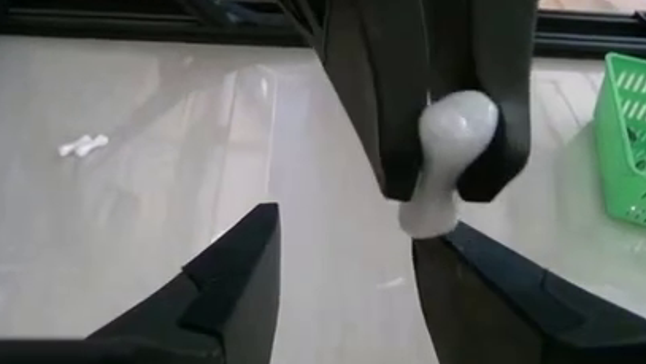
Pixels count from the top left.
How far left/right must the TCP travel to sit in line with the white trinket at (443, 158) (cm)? Just about 0.6 cm to the right.
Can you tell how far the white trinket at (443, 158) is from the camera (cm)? 6.2 cm or so.
